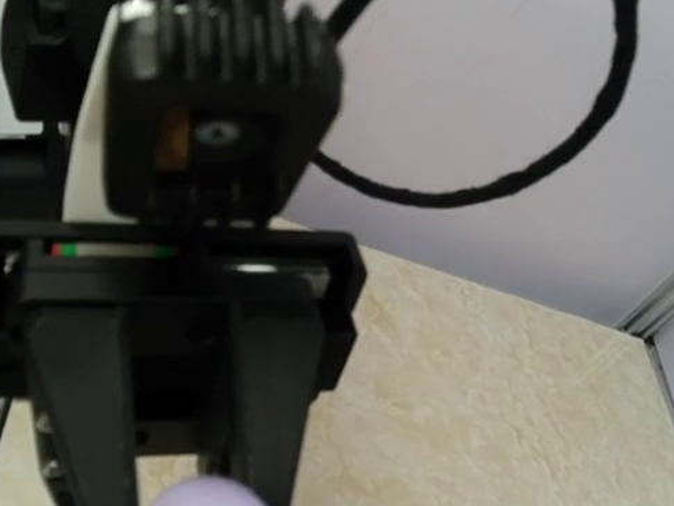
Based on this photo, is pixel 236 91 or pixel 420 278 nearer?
pixel 236 91

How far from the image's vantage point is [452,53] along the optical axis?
65.2cm

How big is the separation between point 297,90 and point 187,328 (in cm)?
7.6

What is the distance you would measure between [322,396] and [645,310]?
1.762 ft

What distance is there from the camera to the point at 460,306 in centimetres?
75.7

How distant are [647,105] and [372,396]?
0.413 metres

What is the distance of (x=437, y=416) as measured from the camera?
631 mm

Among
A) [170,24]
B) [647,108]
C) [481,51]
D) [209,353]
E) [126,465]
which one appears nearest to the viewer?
[170,24]

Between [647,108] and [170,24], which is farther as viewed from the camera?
[647,108]

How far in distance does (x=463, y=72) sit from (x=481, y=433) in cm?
34.4

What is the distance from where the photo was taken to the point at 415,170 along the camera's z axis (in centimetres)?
75.2

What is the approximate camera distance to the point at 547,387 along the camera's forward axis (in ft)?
2.394

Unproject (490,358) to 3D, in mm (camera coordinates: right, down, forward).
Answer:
(160, 109, 721)

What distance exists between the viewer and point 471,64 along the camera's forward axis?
662 mm

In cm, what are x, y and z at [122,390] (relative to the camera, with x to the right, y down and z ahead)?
(-4.3, 2.8, 13.7)

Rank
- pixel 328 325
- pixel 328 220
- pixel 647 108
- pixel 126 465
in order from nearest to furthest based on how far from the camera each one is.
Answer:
1. pixel 126 465
2. pixel 328 325
3. pixel 647 108
4. pixel 328 220

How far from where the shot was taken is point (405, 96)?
2.248 ft

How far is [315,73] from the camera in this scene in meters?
0.097

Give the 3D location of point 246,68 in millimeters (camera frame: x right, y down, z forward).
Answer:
(-12, -25, 93)

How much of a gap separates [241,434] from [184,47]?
8.1 centimetres

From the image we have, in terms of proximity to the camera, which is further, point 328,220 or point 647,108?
point 328,220

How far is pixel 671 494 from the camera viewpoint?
2.305ft

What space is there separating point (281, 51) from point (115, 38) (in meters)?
0.023
